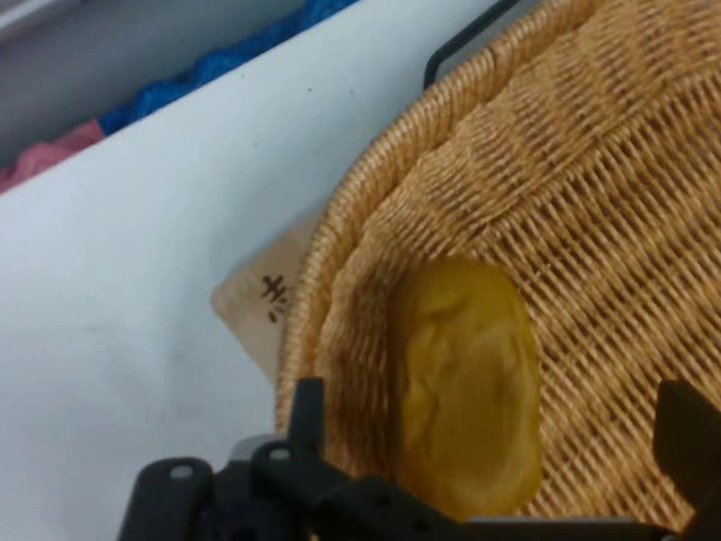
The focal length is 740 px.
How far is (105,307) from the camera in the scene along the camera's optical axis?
324 millimetres

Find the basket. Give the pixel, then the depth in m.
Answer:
(632, 155), 0.312 m

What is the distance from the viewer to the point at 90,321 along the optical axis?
0.323m

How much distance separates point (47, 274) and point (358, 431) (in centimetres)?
15.5

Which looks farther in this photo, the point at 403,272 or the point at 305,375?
the point at 403,272

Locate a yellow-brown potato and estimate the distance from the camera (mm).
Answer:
(466, 385), 245 mm

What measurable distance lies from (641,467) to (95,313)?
9.14 inches

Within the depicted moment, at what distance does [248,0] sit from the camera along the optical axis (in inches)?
23.34

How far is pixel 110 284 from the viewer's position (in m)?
0.326

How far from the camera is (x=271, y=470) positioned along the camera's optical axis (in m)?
0.124

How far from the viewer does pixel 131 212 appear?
1.088ft

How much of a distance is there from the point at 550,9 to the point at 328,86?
12.0 centimetres

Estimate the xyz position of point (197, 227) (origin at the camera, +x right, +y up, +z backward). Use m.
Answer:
(-0.072, 0.019, -0.331)

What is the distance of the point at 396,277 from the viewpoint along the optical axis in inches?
11.67

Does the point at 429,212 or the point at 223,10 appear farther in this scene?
the point at 223,10

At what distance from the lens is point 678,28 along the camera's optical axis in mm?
308

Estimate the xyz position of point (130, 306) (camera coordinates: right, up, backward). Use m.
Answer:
(-0.100, -0.015, -0.324)

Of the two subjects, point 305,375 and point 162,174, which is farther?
point 162,174

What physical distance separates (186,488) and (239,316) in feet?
0.642
